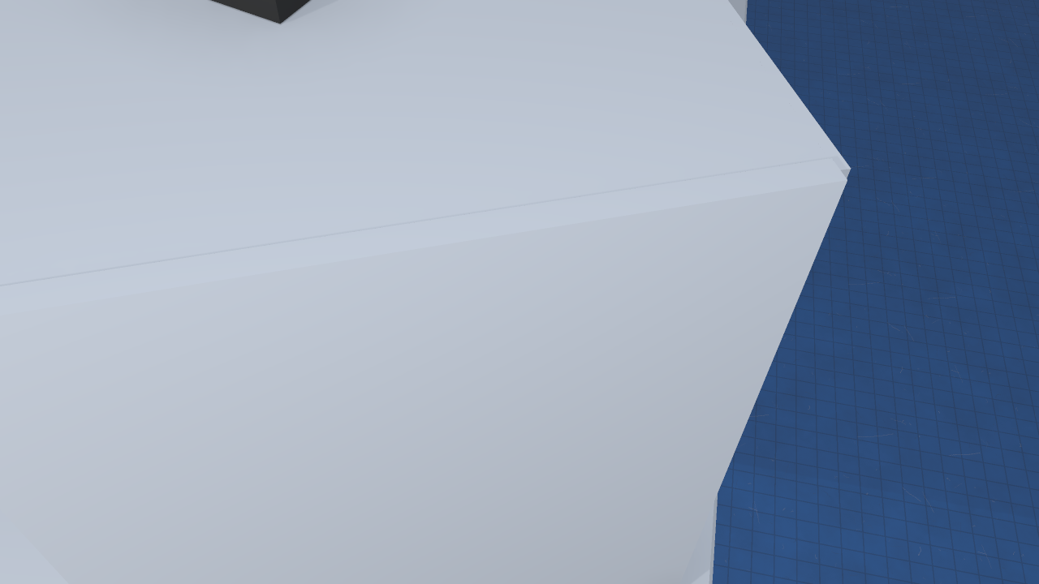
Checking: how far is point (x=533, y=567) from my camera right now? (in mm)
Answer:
374
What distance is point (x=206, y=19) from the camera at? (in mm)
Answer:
272
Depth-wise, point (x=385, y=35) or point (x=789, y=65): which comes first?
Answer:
point (x=385, y=35)
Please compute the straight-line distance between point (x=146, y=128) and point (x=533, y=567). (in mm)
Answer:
237
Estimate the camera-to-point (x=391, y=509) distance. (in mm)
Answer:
305
